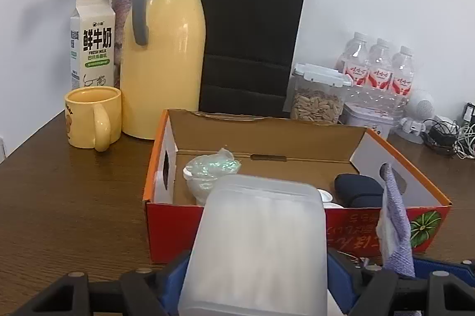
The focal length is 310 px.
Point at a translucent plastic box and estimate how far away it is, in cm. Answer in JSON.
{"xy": [258, 254], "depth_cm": 12.6}
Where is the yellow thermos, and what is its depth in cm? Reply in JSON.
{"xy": [167, 44], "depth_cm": 40.9}
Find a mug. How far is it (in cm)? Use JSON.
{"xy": [94, 118], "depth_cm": 38.0}
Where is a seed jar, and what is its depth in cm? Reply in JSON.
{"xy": [318, 93], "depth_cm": 58.5}
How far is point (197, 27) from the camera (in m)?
0.433
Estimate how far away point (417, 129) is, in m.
0.726
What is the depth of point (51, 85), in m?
0.647
